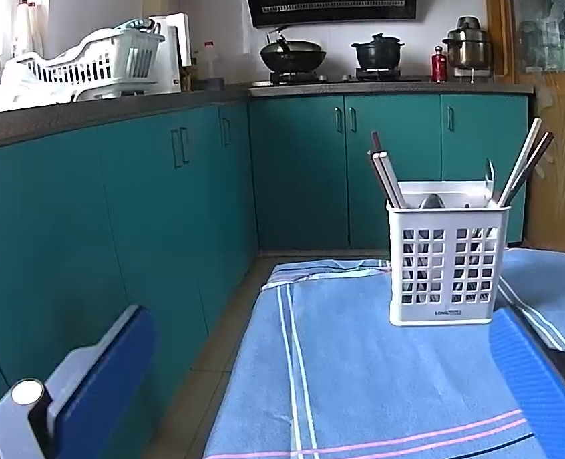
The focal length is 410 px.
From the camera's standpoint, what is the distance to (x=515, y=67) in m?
1.711

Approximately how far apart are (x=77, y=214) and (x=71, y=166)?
8.5cm

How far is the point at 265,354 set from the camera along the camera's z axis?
0.473m

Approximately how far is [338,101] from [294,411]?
1.507 metres

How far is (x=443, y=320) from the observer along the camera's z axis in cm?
48.5

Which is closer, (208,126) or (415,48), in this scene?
(208,126)

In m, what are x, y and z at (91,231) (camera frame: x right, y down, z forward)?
(-0.358, 0.010, 0.711)

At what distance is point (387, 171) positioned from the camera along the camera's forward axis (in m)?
0.422

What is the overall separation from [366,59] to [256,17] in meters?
0.671

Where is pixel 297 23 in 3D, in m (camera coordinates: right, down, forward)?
(0.065, -1.101, 2.008)

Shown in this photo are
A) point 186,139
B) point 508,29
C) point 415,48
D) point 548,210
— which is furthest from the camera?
point 415,48

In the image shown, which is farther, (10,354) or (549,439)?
(10,354)

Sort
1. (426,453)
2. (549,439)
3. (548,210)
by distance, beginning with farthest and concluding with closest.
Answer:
1. (548,210)
2. (426,453)
3. (549,439)

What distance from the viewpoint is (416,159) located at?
1.707m

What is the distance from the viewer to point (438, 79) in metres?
1.969

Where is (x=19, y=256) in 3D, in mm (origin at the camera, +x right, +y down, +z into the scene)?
(-391, 48, 518)

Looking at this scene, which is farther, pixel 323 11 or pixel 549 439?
pixel 323 11

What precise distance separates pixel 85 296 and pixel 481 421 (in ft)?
2.143

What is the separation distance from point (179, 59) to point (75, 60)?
0.379 metres

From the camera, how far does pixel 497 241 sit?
430 millimetres

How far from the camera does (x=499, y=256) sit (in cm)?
44.0

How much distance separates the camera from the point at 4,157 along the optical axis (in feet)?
1.582

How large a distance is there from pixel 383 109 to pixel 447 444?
1.550m
